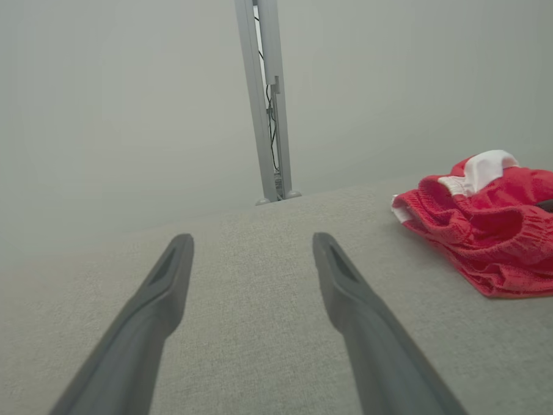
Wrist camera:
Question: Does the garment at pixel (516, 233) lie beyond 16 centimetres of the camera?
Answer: Yep.

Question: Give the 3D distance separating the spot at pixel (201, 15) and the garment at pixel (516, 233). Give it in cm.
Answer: About 60.1 centimetres.

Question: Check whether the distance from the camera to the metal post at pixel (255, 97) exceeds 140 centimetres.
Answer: Nope.

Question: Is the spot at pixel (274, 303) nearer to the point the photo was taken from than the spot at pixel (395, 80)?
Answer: Yep.

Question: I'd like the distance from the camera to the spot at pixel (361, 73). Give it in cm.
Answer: About 66.3 centimetres.

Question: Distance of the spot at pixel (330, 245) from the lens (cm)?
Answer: About 9.6 centimetres.

